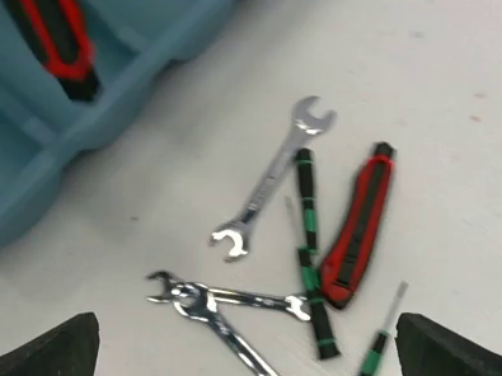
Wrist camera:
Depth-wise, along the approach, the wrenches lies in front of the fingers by 276 millimetres.
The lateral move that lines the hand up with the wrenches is 23 millimetres to the right.
